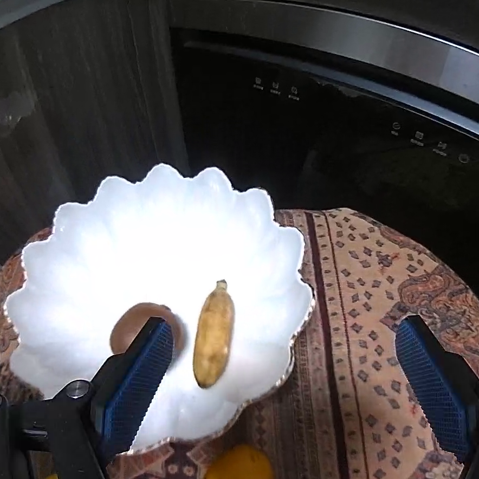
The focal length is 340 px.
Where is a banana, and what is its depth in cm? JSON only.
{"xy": [217, 311], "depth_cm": 28.0}
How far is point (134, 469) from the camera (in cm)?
20.6
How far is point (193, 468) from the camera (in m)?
0.21
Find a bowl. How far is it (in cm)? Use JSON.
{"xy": [160, 238], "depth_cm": 34.6}
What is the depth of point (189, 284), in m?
0.33
